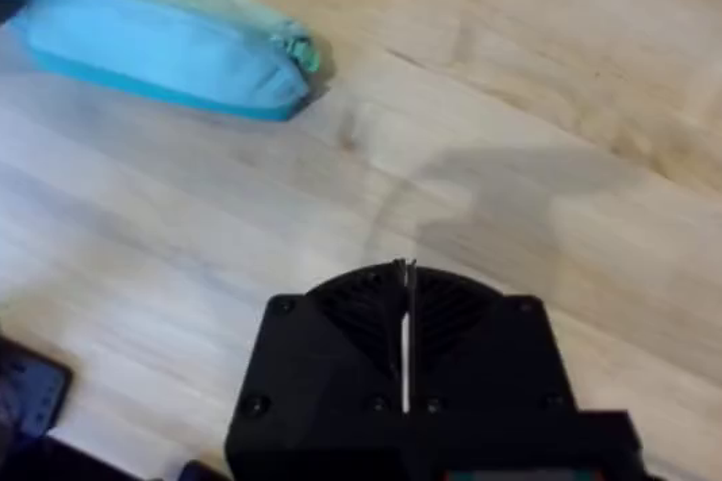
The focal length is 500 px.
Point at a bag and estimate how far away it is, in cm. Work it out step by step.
Position in the image: (165, 56)
Edges: (14, 18), (318, 68)
Size in pixels = √((318 − 14)² + (68 − 18)²) = 308 px
Actual size ≈ 21.7 cm
Depth = focal length × actual size / size in pixels = 500 × 21.7 / 308 = 35.2 cm
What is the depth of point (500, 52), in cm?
39.6
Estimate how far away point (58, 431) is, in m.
0.458
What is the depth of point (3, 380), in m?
0.445
